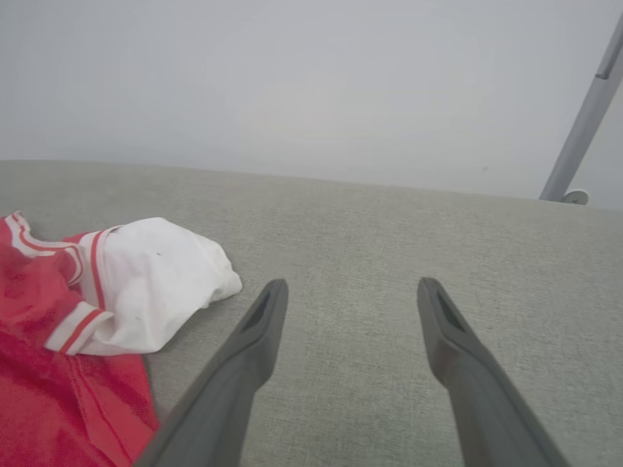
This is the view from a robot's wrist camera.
Tell me how far into the scene the point at (87, 325) sits, measured from the camera. I need it in cm.
Approx. 19.7 cm.
Report the depth difference of the point at (361, 24) with respect to the garment seen at (8, 325). I need it in cm.
Approx. 22.7 cm.
How far away from the viewer does the point at (424, 48) sit, in cm?
Approx. 41.2 cm.
Is the point at (250, 385) more than 20 cm from where the picture was taken? Reply YES or NO.
NO.
Tell me how far into the scene the point at (413, 200) sits, measured from the camera. I need it in cm.
Approx. 35.3 cm.
